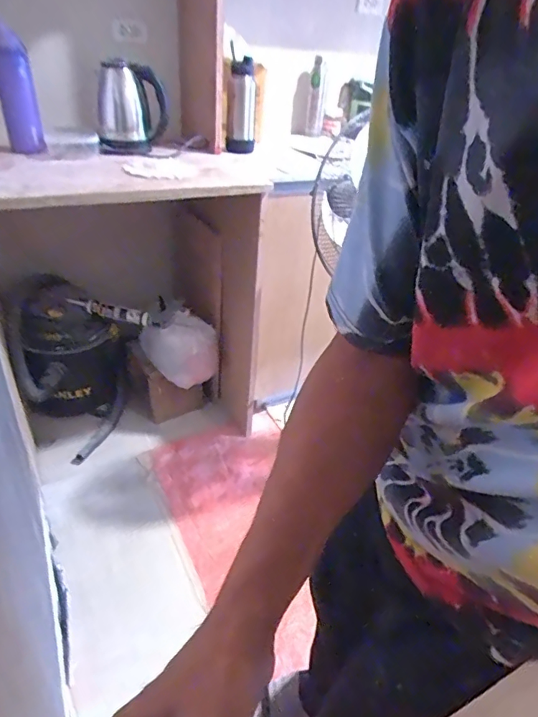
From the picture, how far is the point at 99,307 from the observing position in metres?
1.829

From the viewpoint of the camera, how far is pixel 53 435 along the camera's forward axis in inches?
70.89

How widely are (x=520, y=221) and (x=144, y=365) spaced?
198.6 centimetres

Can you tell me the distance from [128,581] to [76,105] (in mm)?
1836

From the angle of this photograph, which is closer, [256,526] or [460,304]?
[460,304]

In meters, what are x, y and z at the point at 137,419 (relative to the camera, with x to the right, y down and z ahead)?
(-0.568, 0.262, 2.035)

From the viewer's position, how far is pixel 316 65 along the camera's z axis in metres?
1.795

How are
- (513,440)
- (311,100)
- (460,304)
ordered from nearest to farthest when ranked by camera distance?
(460,304), (513,440), (311,100)

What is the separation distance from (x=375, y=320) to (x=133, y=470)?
1550 millimetres

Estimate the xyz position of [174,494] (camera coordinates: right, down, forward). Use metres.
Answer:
(-0.326, 0.471, 1.632)

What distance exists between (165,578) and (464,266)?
1466 mm

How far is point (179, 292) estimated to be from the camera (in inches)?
71.91

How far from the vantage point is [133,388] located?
206.3cm

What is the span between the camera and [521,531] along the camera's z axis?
31.1cm

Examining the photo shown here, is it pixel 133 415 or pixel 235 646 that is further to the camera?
pixel 133 415

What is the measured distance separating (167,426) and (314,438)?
5.590ft

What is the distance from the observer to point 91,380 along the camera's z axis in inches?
75.94

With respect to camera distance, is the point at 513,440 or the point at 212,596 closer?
the point at 513,440

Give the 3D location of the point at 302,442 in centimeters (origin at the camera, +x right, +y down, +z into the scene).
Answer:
(2.6, 6.3, 35.7)

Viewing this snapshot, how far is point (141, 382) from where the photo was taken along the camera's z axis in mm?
2081

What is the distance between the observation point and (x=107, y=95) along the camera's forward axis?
1.481 metres

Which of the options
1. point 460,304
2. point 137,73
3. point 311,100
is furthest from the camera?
point 311,100

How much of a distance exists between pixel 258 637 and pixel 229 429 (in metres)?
1.667
